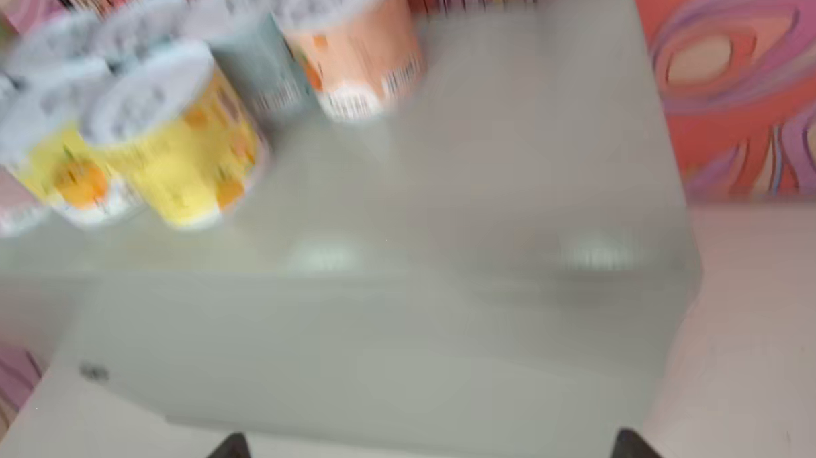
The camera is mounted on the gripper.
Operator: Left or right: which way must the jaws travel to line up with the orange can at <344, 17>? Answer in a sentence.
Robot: Horizontally, the orange can at <344, 17> is offset from the gripper to the left.
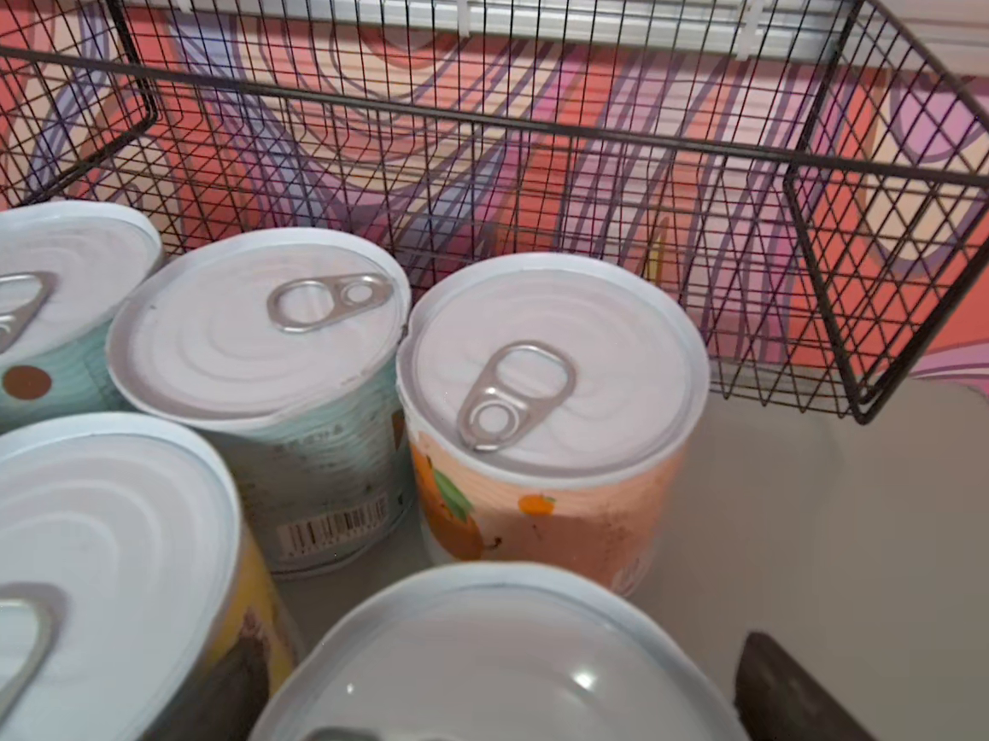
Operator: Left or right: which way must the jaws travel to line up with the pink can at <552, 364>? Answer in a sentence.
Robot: Horizontally, the pink can at <552, 364> is offset from the gripper to the right.
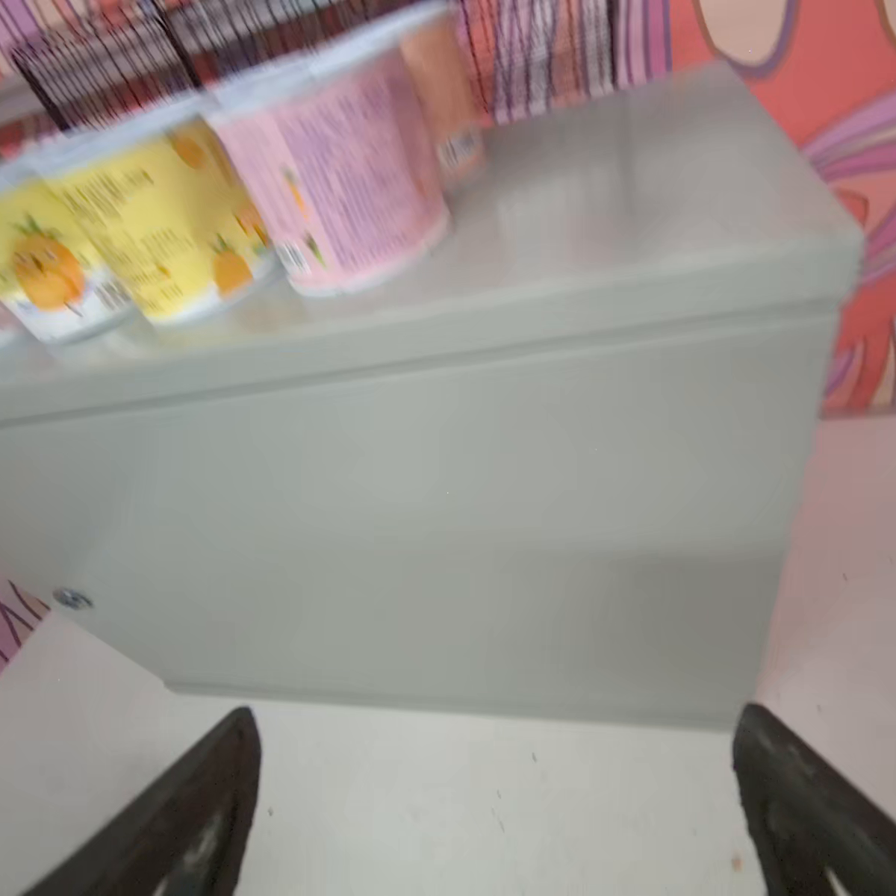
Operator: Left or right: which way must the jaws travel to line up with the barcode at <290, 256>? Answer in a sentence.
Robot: Horizontally, the barcode at <290, 256> is offset from the gripper to the left.
